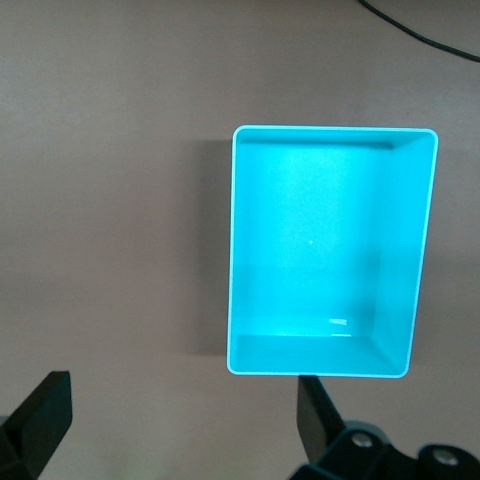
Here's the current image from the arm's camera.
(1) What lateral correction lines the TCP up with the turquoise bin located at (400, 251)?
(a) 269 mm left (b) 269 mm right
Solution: (b)
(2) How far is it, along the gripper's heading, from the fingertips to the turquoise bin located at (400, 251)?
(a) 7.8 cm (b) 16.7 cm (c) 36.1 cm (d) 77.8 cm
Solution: (c)
